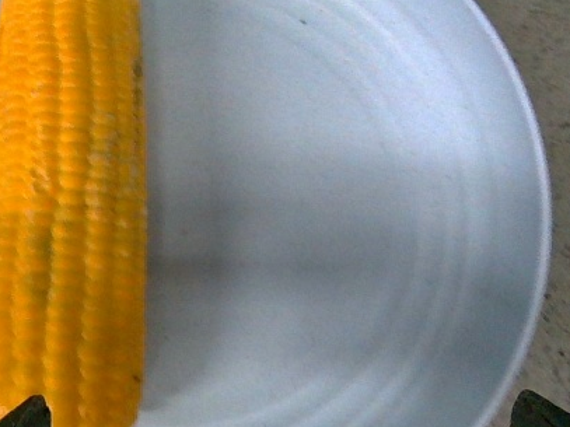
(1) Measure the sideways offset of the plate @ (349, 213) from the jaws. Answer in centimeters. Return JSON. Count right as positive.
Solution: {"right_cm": 3.1}
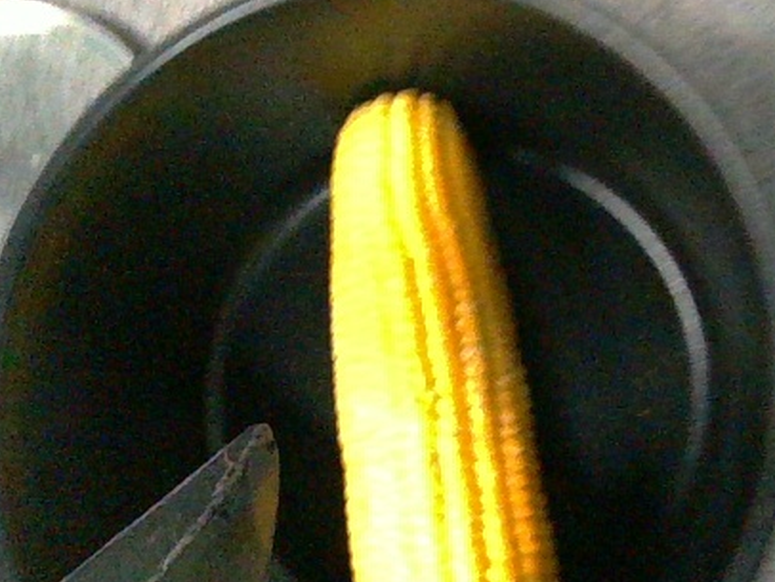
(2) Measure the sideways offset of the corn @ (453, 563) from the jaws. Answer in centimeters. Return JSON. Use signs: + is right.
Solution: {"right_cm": -1.9}
